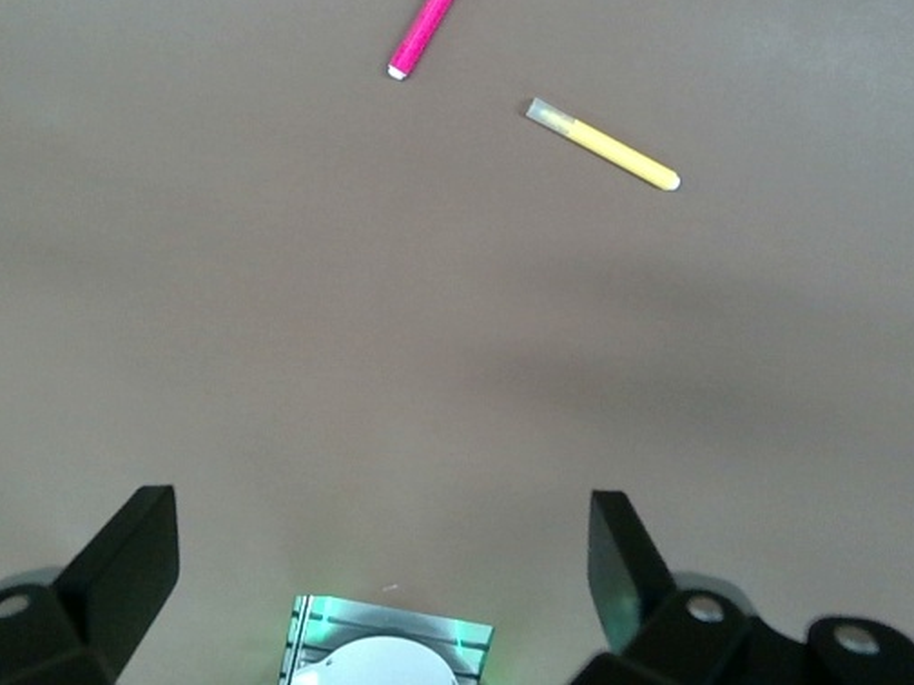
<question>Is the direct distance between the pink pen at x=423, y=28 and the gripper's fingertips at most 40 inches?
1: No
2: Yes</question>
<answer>2</answer>
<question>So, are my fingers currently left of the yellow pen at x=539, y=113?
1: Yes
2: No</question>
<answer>1</answer>
